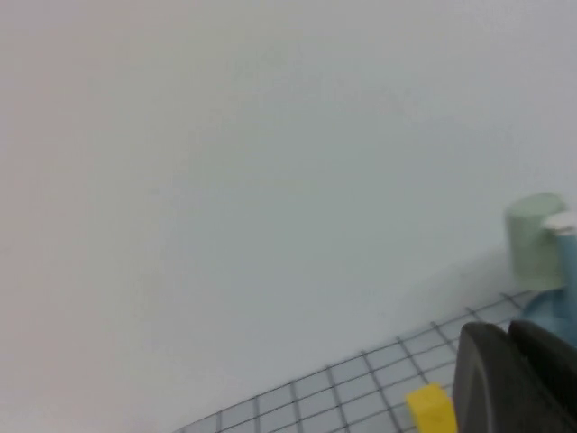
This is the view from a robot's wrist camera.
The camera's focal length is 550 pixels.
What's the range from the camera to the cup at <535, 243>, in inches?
21.9

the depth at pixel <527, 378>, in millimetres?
88

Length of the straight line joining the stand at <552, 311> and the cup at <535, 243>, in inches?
5.2

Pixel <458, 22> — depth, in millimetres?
629

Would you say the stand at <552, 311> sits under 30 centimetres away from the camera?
no

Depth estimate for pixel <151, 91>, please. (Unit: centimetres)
58.7

